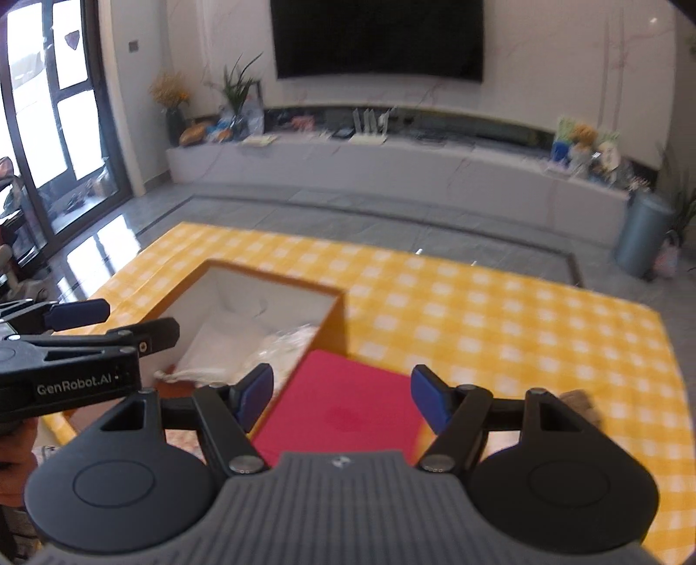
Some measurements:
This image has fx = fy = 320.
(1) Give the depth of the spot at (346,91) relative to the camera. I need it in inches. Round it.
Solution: 63
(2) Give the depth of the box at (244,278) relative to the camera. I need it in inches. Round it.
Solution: 16
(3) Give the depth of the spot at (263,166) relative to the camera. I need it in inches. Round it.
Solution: 73
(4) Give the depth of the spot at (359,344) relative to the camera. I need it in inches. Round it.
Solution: 17
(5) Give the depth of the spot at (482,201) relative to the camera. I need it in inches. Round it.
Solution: 59
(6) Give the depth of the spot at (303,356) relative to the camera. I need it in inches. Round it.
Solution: 11
